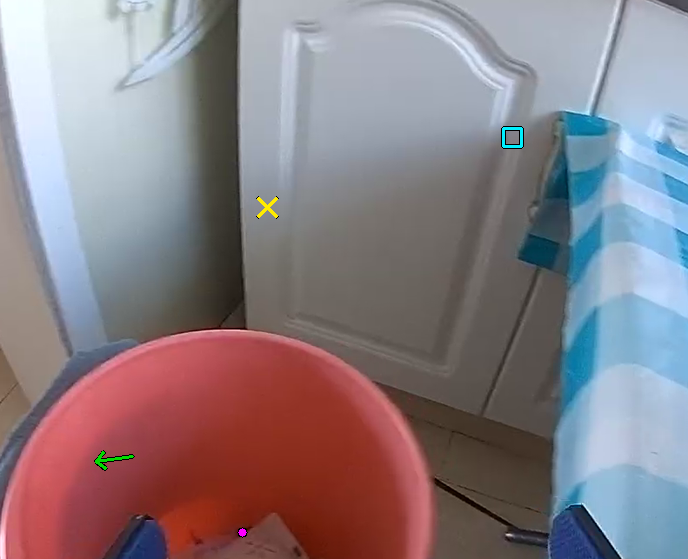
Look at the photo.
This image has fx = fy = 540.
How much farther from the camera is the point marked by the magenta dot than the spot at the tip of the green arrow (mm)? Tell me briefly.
Looks like 124 mm.
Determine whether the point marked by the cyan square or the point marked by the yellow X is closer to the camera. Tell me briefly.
It's the point marked by the cyan square.
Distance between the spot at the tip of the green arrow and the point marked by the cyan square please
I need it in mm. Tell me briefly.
It's about 491 mm.
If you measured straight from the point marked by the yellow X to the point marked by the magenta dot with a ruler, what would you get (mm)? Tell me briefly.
Straight line: 435 mm.
